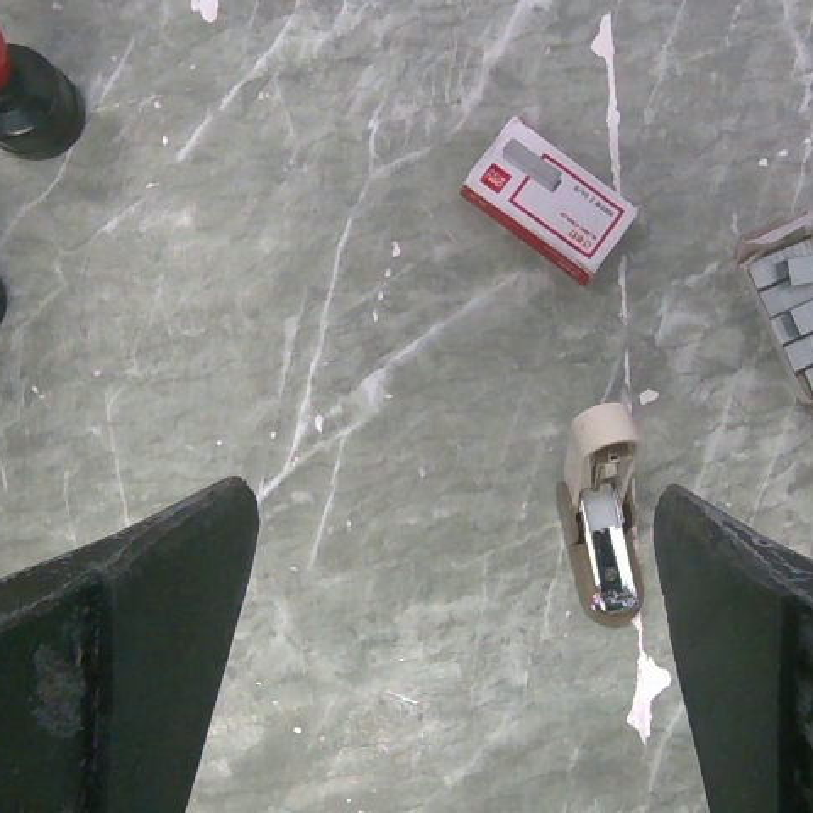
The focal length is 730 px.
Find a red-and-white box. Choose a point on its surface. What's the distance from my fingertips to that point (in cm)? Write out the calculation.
Where the fingertips would meet: at (452, 497), depth ≈ 14.9 cm
Red-and-white box: at (556, 207), depth ≈ 31.2 cm
Forward = object depth - fingertip depth = 31.2 - 14.9 = 16.3 cm
Right of the fingertips ≈ 3.7 cm
Down from the fingertips ≈ -10.4 cm
Straight-line distance = √(forward² + right² + down²) = √(16.3² + 3.7² + (-10.4)²) = 19.7 cm
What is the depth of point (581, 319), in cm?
32.7
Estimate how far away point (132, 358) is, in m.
0.312
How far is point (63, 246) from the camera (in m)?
0.312
